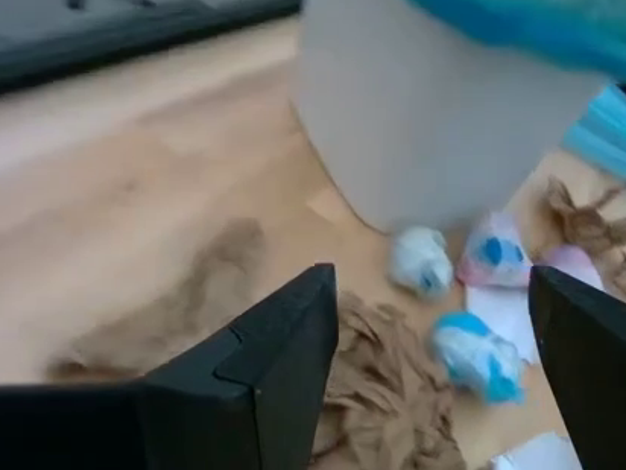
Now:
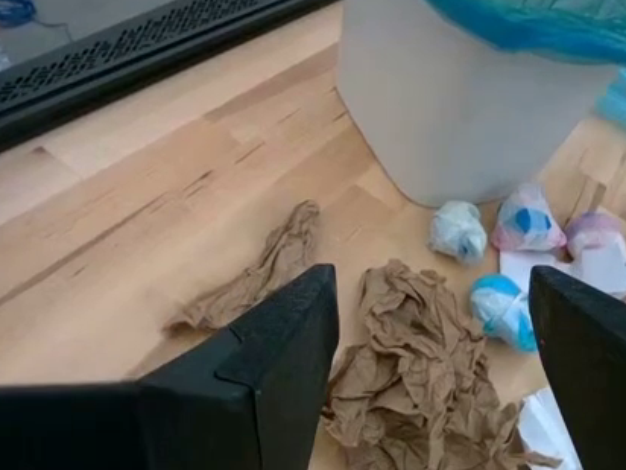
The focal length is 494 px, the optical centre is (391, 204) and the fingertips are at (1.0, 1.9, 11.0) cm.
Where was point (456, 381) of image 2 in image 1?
[416, 440]
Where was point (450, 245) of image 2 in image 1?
[411, 277]
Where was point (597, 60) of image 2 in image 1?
[586, 65]
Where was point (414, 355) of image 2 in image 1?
[364, 407]
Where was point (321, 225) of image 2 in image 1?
[262, 250]
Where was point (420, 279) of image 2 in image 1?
[375, 314]
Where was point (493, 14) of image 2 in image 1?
[473, 1]
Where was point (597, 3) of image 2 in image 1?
out of view
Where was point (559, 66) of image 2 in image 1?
[546, 69]
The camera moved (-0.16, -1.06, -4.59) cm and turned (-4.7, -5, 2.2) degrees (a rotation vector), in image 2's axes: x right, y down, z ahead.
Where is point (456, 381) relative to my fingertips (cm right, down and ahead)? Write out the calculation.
In image 1: (416, 440)
Lens distortion: small, but the point shifts too little to triangulate reliably
Depth by eye ≈ 26.1 cm
Right of the camera = (x - centre x) × depth / focal length = (456 - 391) × 26.1 / 494 = 3.4 cm
Down from the camera = (y - centre y) × depth / focal length = (381 - 204) × 26.1 / 494 = 9.4 cm
Offset = (right, down, depth) - fingertips = (3.4, 9.4, 26.1) - (1.0, 1.9, 11.0) = (2.4, 7.5, 15.1) cm
Would closing now pinch that exact spot? no
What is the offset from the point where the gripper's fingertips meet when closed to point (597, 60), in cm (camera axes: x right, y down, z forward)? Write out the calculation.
In image 1: (586, 65)
Lens distortion: small
Without the rotation = (586, 65) rotated by (4.7, 5, -2.2) degrees = (637, 5)
Parallax in y = 5 - 60 = -55 px
Pixels from centre = 5 - 204 = -199 px
Depth = (focal length × move down - pixels from centre × move ahead) / parallax = (494 × (-1.06) - (-199) × (-4.59)) / (-55) = (-523.64 - 913.41) / (-55) = -1437.05 / (-55) = 26.1 cm
Right of the camera ≈ 11.1 cm
Down from the camera ≈ -7.7 cm
Offset = (right, down, depth) - fingertips = (11.1, -7.7, 26.1) - (1.0, 1.9, 11.0) = (10.1, -9.6, 15.1) cm
Would closing now pinch that exact spot? no
